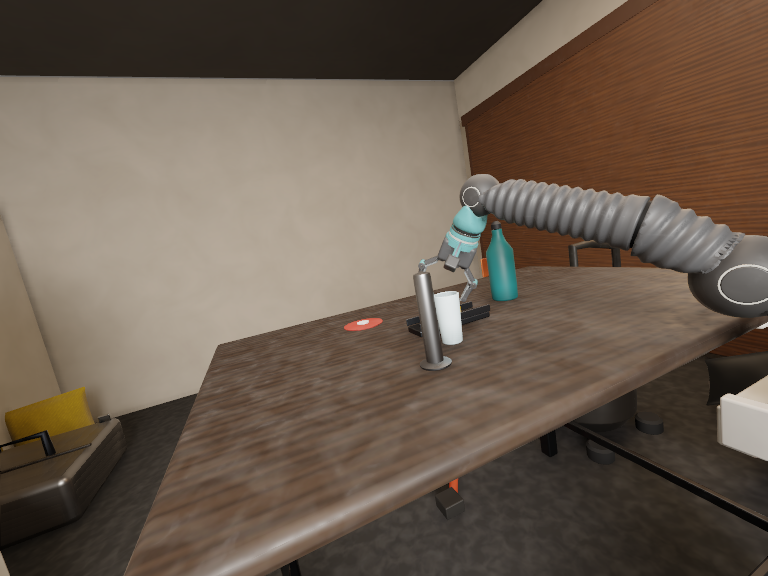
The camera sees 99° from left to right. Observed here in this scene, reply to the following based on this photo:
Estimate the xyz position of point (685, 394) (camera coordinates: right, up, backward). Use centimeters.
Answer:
(153.1, -54.1, -166.6)

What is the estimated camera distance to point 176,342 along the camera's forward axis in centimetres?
280.1

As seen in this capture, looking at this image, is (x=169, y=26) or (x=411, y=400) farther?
(x=169, y=26)

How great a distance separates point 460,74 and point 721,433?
3.667m

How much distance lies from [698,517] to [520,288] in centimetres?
94.0

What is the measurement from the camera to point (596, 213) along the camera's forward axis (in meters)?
0.486

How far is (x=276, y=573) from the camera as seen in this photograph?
1.104 m

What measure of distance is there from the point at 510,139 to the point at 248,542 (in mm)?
3318

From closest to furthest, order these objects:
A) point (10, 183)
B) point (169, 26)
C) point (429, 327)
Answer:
point (429, 327), point (169, 26), point (10, 183)

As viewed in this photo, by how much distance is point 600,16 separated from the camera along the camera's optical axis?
7.129 ft

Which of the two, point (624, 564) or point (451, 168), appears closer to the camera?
point (624, 564)

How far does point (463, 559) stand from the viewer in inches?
40.95

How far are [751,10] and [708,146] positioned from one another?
576 mm

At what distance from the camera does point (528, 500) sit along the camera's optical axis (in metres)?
1.212

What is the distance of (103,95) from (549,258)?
3.780 m

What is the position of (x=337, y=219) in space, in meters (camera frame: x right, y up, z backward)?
(-0.460, 0.678, -3.246)

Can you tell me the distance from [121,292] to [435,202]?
302.7 centimetres

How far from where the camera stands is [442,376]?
48.4 cm

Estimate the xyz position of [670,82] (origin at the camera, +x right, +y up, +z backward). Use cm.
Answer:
(159.8, 114.6, -183.1)

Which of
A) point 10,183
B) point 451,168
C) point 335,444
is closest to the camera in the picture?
point 335,444

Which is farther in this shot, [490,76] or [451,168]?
[451,168]

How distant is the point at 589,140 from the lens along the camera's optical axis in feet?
7.554

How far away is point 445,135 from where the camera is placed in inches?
142.96
